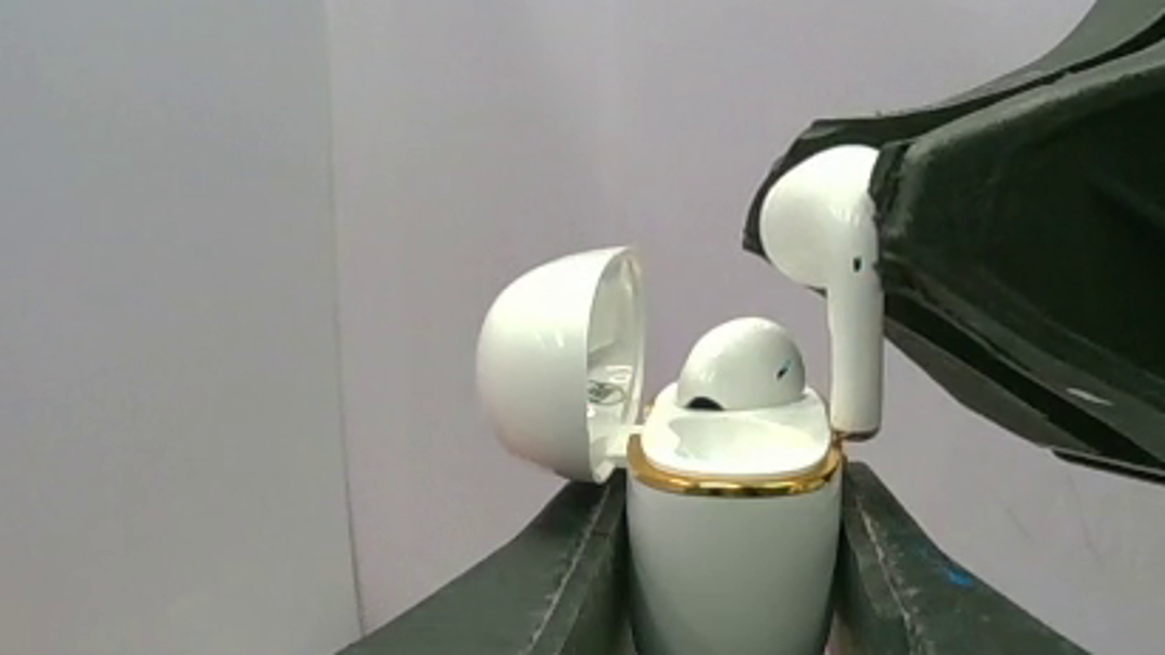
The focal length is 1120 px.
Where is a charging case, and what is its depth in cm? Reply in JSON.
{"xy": [732, 491], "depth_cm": 10.8}
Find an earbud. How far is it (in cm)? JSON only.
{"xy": [746, 364], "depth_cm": 12.3}
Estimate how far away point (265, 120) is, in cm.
79.2
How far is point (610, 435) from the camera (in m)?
0.12
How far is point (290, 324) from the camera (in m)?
0.84
